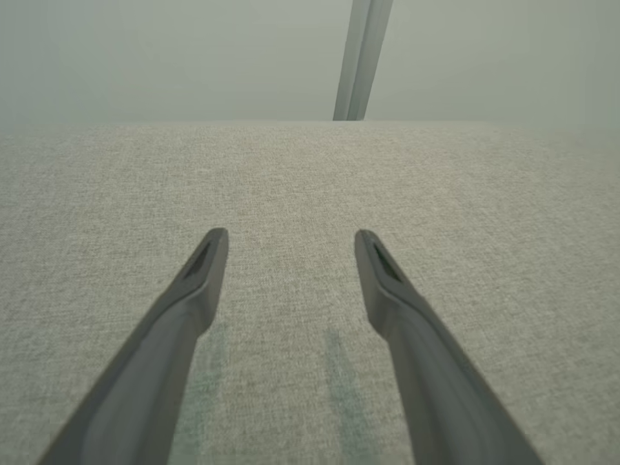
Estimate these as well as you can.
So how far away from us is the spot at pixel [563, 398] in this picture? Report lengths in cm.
Around 13.0 cm.
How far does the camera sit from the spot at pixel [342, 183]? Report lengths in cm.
Around 22.2 cm.
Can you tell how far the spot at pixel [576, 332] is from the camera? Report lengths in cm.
Around 15.4 cm.
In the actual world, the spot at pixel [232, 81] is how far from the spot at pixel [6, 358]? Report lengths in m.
Around 0.549 m.
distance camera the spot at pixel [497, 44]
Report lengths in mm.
Around 639 mm.
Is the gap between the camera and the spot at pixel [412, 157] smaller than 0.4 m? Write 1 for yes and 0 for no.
1
